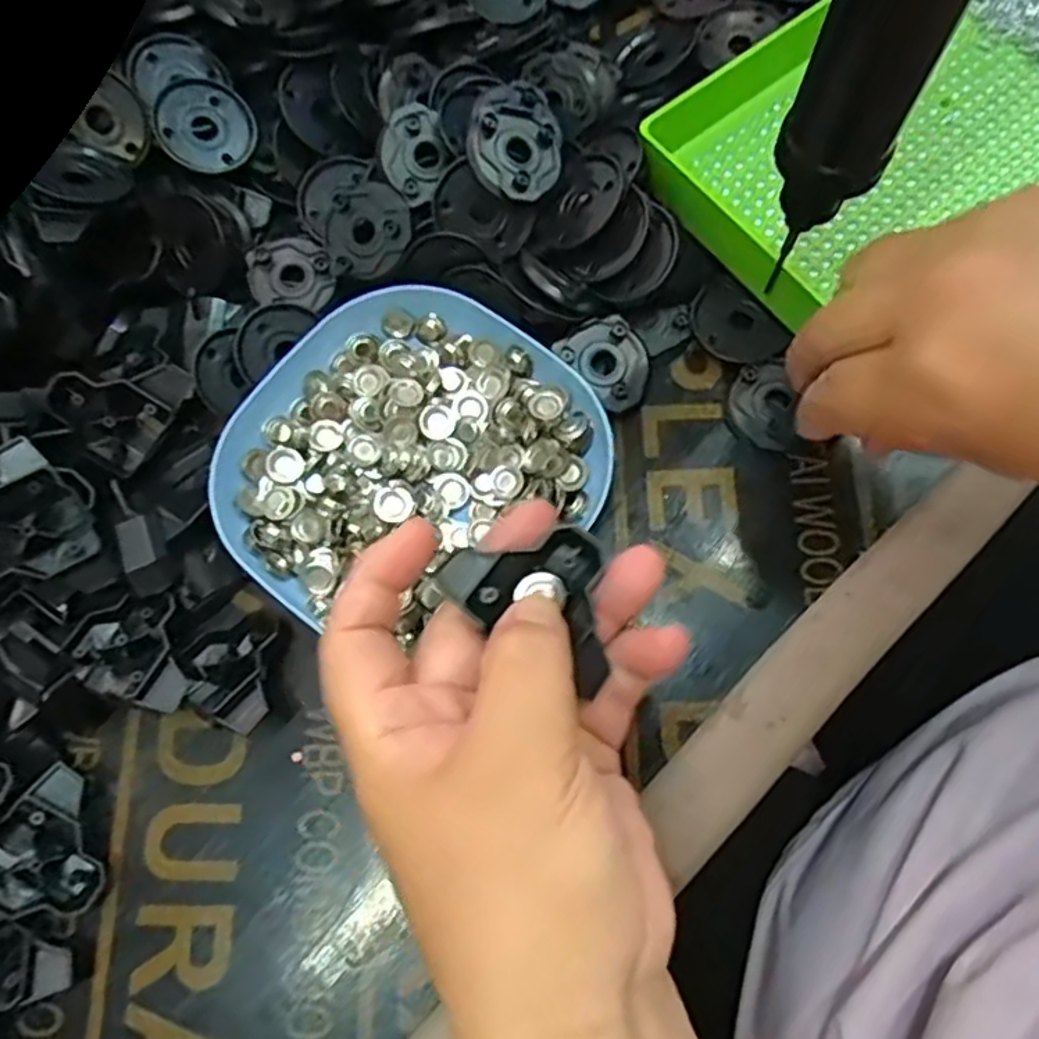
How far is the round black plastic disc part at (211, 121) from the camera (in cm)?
34.9
